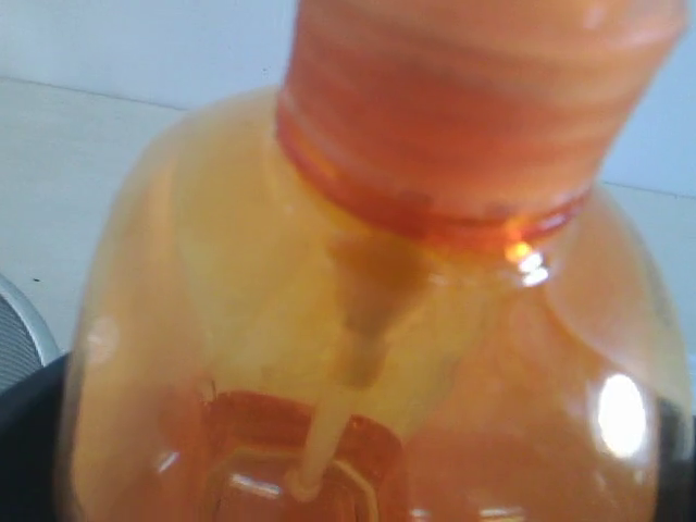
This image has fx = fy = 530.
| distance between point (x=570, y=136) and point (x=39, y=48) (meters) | 0.391 |
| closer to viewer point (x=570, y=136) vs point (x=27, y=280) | point (x=27, y=280) |
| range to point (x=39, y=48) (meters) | 0.386 |
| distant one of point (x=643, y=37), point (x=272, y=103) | point (x=272, y=103) |
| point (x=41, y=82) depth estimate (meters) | 0.407 |
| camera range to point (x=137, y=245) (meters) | 0.310 |
